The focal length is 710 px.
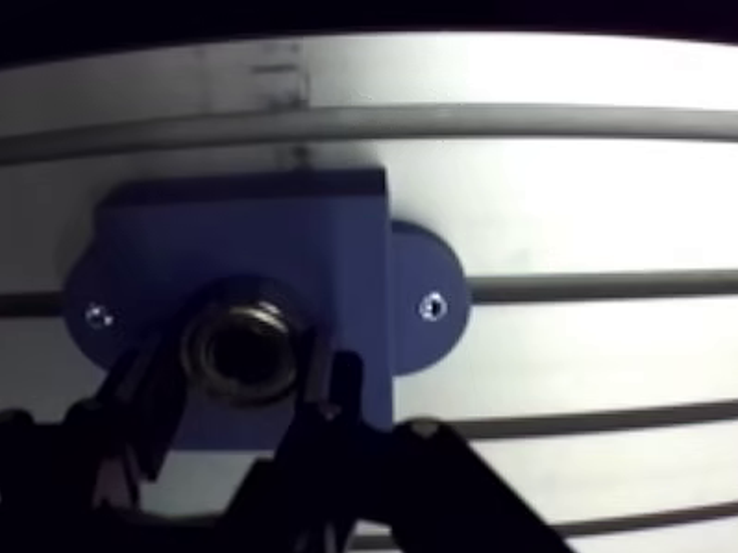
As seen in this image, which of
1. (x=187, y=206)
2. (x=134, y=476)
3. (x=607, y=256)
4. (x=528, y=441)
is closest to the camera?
(x=134, y=476)

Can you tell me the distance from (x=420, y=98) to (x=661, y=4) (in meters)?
0.07

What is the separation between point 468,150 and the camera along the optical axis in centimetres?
18.8

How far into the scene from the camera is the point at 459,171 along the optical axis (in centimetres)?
19.0

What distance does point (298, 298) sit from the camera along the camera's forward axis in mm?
178

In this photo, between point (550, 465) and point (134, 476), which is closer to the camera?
point (134, 476)

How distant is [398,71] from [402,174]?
0.03 metres

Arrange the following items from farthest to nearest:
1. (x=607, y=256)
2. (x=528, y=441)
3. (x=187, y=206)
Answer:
(x=528, y=441), (x=607, y=256), (x=187, y=206)

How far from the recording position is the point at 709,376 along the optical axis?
0.22 meters

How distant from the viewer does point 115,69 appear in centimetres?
17.8

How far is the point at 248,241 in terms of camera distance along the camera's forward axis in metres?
0.17

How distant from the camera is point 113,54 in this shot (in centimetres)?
17.6

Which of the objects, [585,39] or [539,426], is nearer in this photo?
[585,39]

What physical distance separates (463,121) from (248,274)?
2.79 inches

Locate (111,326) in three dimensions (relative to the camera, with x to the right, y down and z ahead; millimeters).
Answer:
(-75, 14, 198)

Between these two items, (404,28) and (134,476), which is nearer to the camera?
(134,476)

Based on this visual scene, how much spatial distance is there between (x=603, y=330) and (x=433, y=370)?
5.4cm

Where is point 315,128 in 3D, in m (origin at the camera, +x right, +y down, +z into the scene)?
(-0.014, -0.040, 0.189)

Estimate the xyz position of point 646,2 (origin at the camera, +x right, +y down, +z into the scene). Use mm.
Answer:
(76, -75, 173)

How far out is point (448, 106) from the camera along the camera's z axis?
0.613 ft

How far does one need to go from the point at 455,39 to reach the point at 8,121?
128 millimetres

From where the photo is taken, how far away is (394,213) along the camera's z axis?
195mm

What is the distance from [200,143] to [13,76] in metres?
0.06
